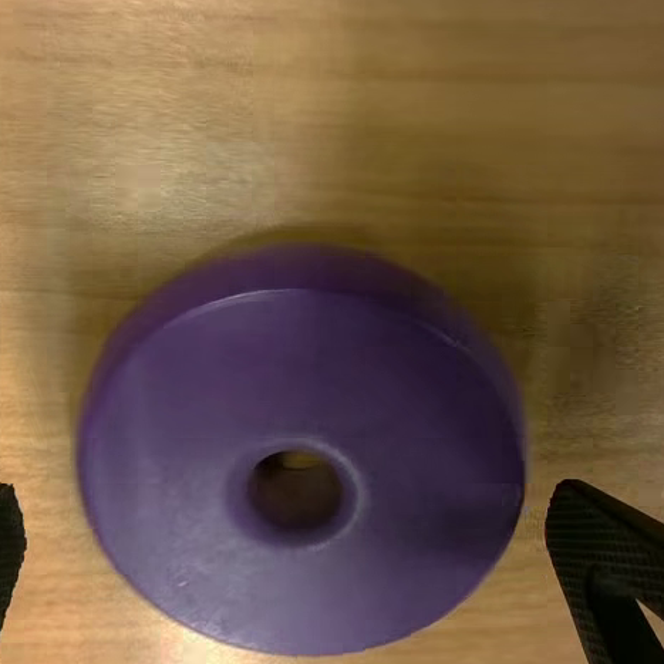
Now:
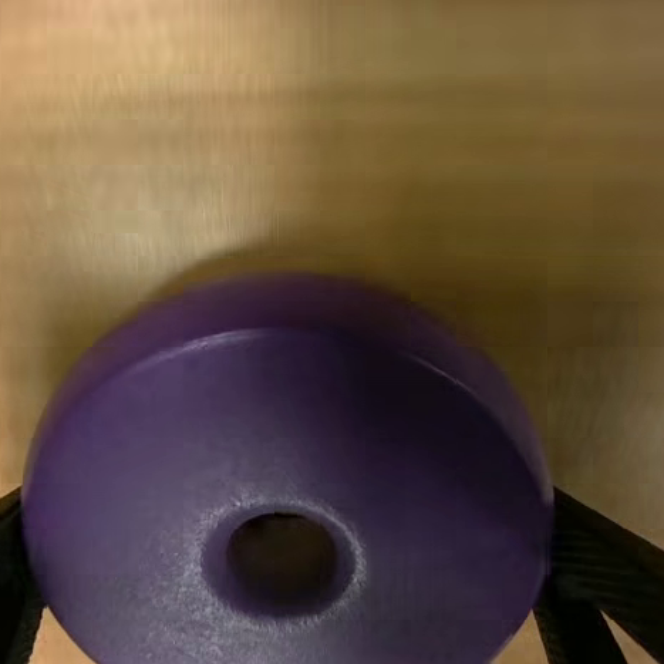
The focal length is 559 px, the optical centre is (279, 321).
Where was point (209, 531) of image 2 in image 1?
moved
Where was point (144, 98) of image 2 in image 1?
out of view
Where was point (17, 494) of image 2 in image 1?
on the gripper
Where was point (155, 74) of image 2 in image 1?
out of view
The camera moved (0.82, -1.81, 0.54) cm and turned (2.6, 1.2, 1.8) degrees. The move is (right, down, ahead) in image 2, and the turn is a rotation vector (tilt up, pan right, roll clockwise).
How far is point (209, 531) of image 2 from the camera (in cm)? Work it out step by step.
In image 1: it moved, so can't triangulate
Depth ≈ 7.5 cm
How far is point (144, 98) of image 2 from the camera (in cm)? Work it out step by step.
In image 1: out of view, so can't triangulate
Depth ≈ 7.6 cm
